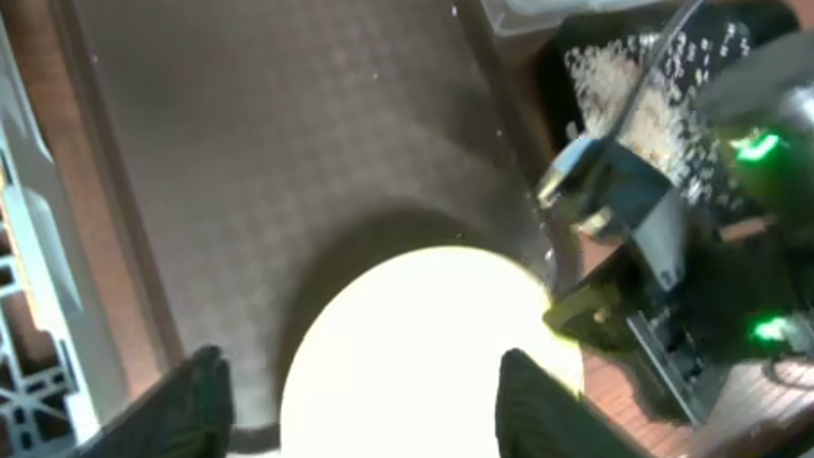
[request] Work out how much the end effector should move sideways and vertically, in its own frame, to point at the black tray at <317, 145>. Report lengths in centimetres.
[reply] Left: 2.5 centimeters and down: 8.6 centimeters.
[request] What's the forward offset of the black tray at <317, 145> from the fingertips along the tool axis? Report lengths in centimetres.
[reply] 29.8 centimeters.
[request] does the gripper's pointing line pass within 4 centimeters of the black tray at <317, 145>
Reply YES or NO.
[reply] NO.
